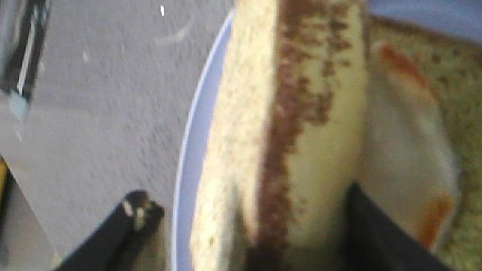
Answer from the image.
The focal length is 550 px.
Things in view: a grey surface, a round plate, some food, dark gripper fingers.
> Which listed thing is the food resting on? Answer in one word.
Plate
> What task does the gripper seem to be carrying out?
Handling food over a plate
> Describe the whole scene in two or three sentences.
A blurry close-up shows a pale yellow piece of food with a browned strip along it, above a pale bluish plate that also holds other whitish and brownish food. The plate sits on a grey surface, and dark gripper fingers show at the bottom edge. Part of a dark object is visible at the upper left.
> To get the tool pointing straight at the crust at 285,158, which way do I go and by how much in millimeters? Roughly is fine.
7 right, 22 up
